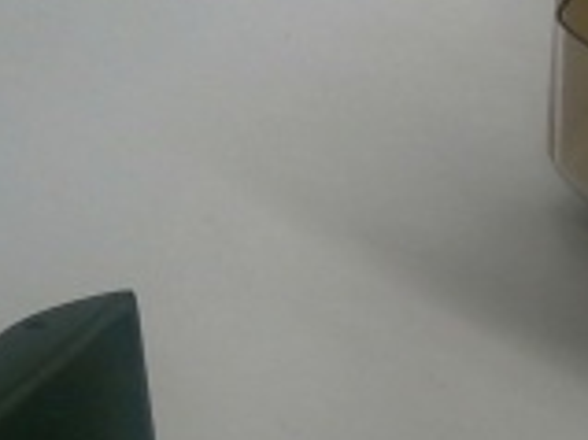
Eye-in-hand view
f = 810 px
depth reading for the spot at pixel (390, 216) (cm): 26.3
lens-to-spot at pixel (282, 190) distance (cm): 28.0
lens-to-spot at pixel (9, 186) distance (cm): 31.1
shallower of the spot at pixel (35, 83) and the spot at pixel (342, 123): spot at pixel (342, 123)
